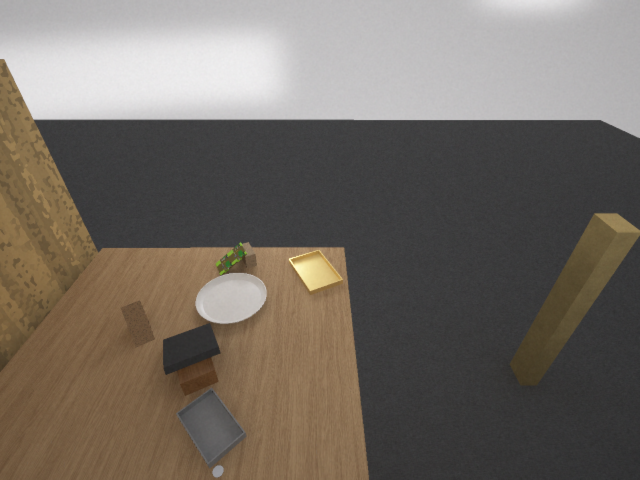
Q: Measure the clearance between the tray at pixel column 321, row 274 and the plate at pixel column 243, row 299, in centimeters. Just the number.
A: 10.6
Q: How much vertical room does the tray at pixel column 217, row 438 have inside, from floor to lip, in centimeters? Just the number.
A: 1.4
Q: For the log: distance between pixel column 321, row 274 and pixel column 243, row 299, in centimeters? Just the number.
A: 24.0
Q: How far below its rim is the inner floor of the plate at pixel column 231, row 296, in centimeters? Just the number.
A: 1.2
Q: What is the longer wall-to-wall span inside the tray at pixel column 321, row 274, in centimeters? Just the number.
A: 15.1
